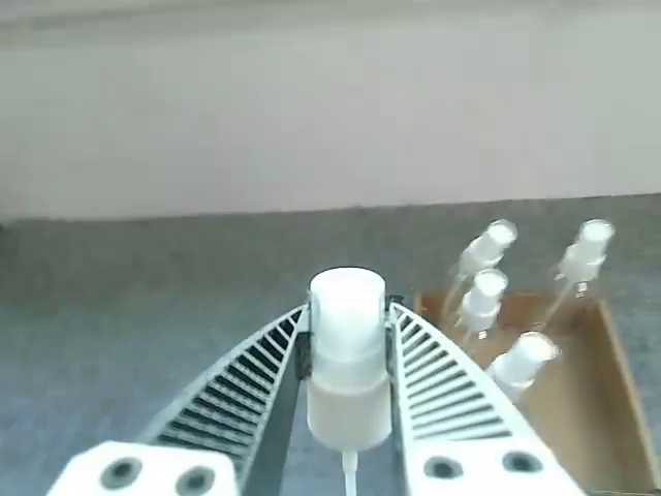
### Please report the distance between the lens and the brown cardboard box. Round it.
Looks like 14 inches.

